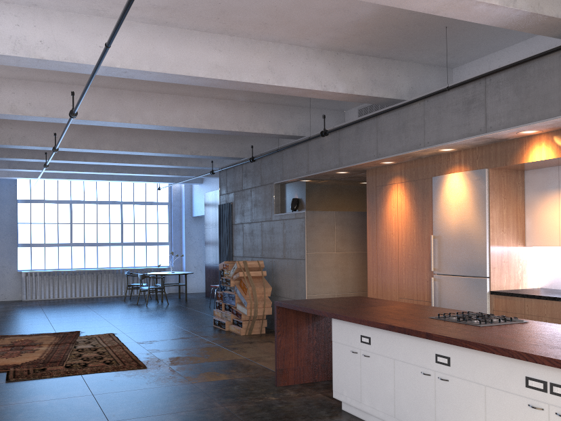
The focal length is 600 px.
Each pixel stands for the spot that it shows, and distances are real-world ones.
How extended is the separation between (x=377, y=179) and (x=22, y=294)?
1289cm

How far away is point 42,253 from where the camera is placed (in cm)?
1825

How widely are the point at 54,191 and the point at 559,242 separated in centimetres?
1560

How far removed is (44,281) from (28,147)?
7.58 m

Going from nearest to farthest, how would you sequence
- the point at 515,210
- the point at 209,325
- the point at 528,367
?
the point at 528,367, the point at 515,210, the point at 209,325

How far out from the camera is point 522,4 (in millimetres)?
4863

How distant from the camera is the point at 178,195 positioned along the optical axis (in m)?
20.0

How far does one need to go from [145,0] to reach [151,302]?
11.9 meters

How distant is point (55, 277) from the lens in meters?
18.0

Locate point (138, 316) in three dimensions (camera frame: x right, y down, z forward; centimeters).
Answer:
(-319, 238, 1343)

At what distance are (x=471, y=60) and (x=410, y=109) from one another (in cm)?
126

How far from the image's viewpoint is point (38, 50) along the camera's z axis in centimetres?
606

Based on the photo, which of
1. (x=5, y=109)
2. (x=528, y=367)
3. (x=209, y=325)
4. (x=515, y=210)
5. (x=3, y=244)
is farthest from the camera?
(x=3, y=244)

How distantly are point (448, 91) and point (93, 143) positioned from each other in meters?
7.46

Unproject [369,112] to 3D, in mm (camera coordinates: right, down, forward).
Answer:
(1543, -1696, 10423)

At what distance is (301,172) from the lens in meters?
10.1

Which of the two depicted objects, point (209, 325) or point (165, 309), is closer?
point (209, 325)

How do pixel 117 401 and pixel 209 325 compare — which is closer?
pixel 117 401

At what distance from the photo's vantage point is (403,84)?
788cm

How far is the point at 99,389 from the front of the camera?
6.67m

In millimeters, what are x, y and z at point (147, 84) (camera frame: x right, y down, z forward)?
(-1945, -1845, 8943)

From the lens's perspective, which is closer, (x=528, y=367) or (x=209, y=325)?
(x=528, y=367)

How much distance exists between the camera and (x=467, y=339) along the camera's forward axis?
395 centimetres
